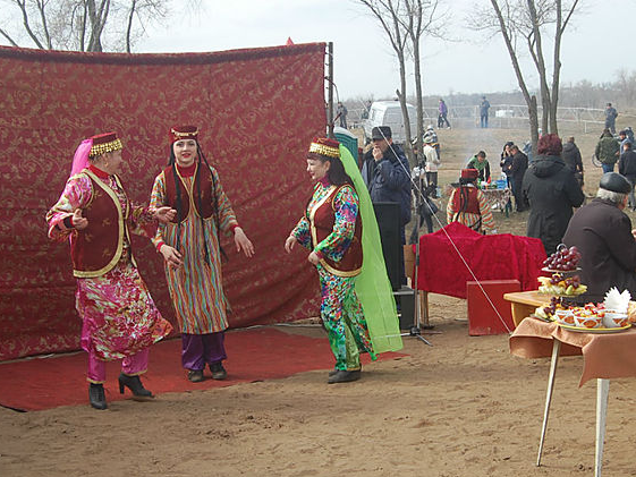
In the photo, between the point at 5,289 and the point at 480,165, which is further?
the point at 480,165

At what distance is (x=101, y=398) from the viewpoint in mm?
5886

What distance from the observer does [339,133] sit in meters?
10.9

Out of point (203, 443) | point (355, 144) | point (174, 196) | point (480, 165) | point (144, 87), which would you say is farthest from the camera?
point (480, 165)

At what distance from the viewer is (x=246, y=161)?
792 centimetres

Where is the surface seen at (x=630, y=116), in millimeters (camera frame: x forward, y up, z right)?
(37988, 4957, 12664)

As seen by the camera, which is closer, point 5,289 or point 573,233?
point 573,233

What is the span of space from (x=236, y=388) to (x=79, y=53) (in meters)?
2.91

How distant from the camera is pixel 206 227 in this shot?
6.42 m

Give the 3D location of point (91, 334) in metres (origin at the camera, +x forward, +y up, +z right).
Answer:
(5.74, -0.58, -1.36)

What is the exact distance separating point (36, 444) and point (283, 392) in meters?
1.68

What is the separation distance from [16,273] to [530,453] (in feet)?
13.6

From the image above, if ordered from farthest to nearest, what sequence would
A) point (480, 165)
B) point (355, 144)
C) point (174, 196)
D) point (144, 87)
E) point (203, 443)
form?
point (480, 165)
point (355, 144)
point (144, 87)
point (174, 196)
point (203, 443)

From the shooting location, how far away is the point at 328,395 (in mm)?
6129

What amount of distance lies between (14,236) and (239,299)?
1.94 meters

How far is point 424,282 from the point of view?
8.24 m

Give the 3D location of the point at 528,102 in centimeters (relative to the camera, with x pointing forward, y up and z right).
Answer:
(2086, 301, 467)

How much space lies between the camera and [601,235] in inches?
211

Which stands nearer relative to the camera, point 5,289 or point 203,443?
point 203,443

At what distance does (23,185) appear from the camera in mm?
7066

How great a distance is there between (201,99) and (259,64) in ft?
1.95

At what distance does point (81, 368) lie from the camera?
698cm

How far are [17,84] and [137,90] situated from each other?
936 millimetres
